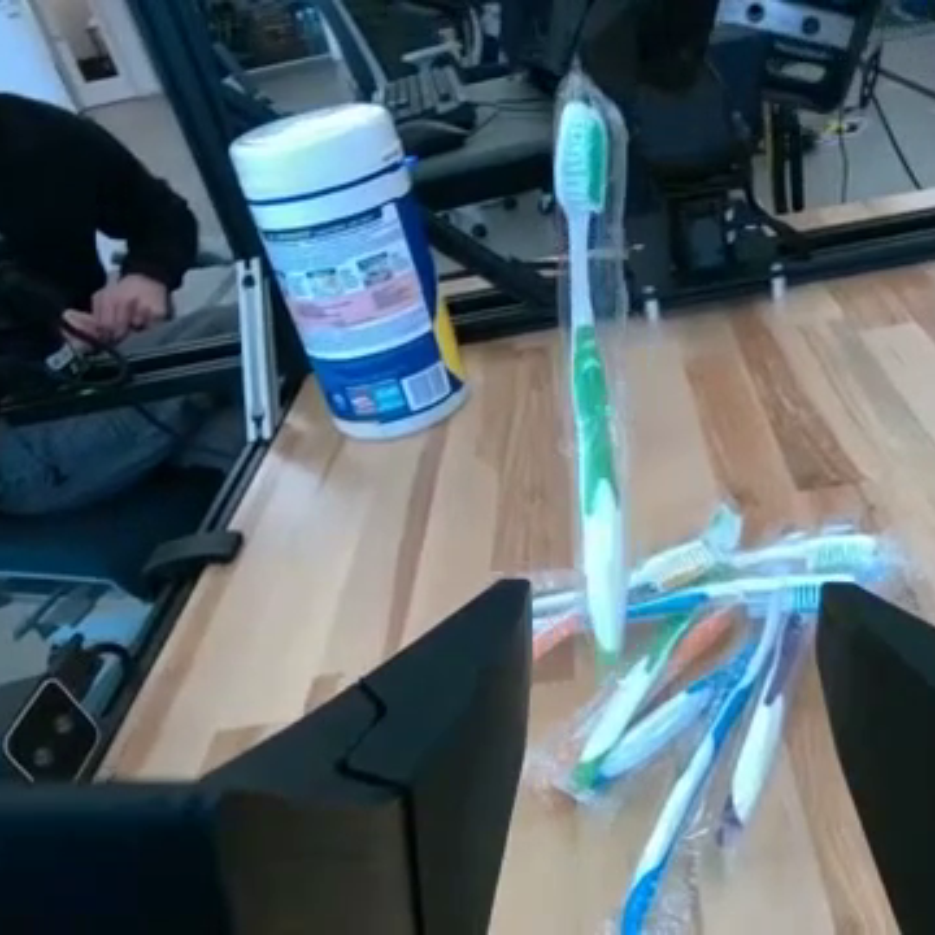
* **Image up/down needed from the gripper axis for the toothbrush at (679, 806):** Down.
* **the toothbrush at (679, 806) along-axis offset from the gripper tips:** 16cm.
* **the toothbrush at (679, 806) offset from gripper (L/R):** Right: 2cm.
